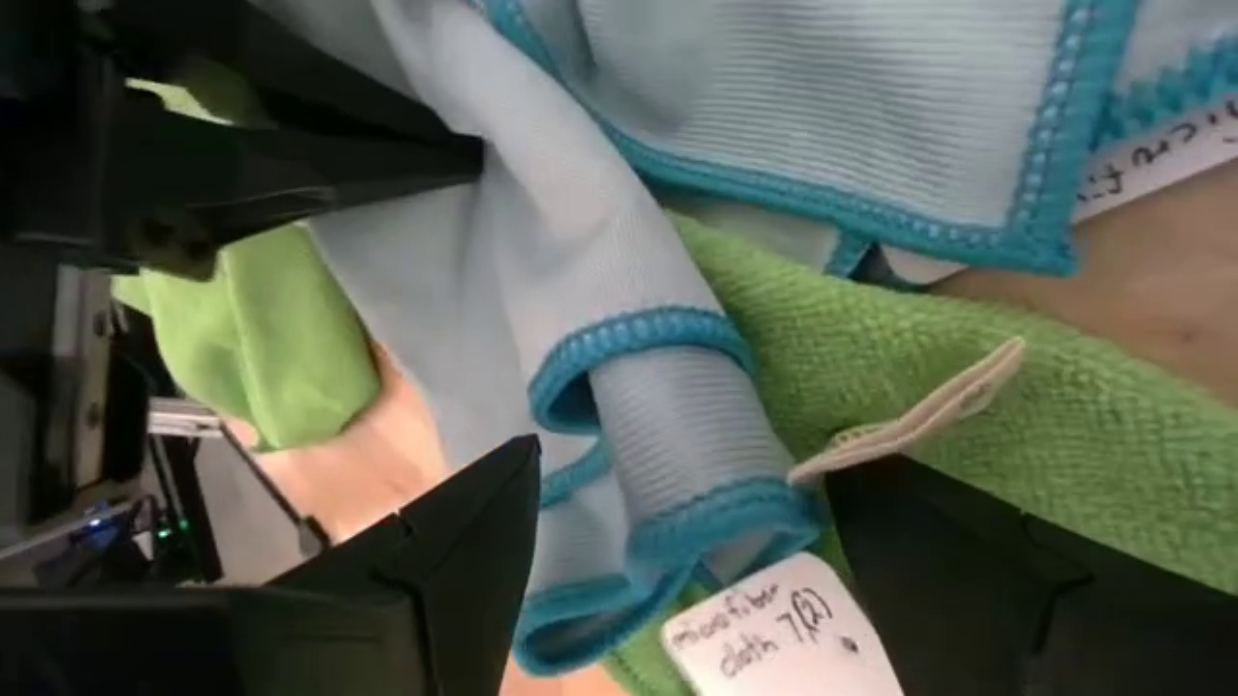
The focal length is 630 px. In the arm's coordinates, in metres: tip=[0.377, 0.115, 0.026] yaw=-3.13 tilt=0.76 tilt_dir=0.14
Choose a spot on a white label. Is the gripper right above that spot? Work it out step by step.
White label: at (780, 638)
Spot straight below the gripper: (683, 458)
Error right in the picture ≈ 0.018 m
Error up in the picture ≈ -0.041 m
Picture right, in the arm's axes = (cos(yaw), sin(yaw)) = (cos(-3.13), sin(-3.13)) = (-1.000, -0.012)
Picture up, in the arm's axes = (-sin(yaw), cos(yaw)) = (0.012, -1.000)
Move = error right × picture right + error up × picture up = 0.018 × (-1.000, -0.012) + (-0.041) × (0.012, -1.000) = (-0.018, 0.041) m
Target = tip + move = (0.377, 0.115) + (-0.018, 0.041) = (0.359, 0.156) m
Distance to move = √((-0.018)² + 0.041²) = 0.045 m
Lined up (within 0.02 m)? 0.045 ≥ 0.02, so no
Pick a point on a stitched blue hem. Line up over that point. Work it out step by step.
Stitched blue hem: at (1026, 244)
Spot straight below the gripper: (683, 458)
Error right in the picture ≈ 0.037 m
Error up in the picture ≈ 0.041 m
Picture right, in the arm's axes = (cos(yaw), sin(yaw)) = (cos(-3.13), sin(-3.13)) = (-1.000, -0.012)
Picture up, in the arm's axes = (-sin(yaw), cos(yaw)) = (0.012, -1.000)
Move = error right × picture right + error up × picture up = 0.037 × (-1.000, -0.012) + 0.041 × (0.012, -1.000) = (-0.037, -0.041) m
Target = tip + move = (0.377, 0.115) + (-0.037, -0.041) = (0.340, 0.074) m
Distance to move = √((-0.037)² + (-0.041)²) = 0.055 m
Lined up before moving (within 0.02 m)? 0.055 ≥ 0.02, so no
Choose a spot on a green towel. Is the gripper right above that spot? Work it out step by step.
Green towel: at (1097, 445)
Spot straight below the gripper: (683, 458)
Error right in the picture ≈ 0.053 m
Error up in the picture ≈ 0.014 m
Picture right, in the arm's axes = (cos(yaw), sin(yaw)) = (cos(-3.13), sin(-3.13)) = (-1.000, -0.012)
Picture up, in the arm's axes = (-sin(yaw), cos(yaw)) = (0.012, -1.000)
Move = error right × picture right + error up × picture up = 0.053 × (-1.000, -0.012) + 0.014 × (0.012, -1.000) = (-0.053, -0.015) m
Target = tip + move = (0.377, 0.115) + (-0.053, -0.015) = (0.324, 0.100) m
Distance to move = √((-0.053)² + (-0.015)²) = 0.055 m
Lined up (within 0.02 m)? 0.055 ≥ 0.02, so no
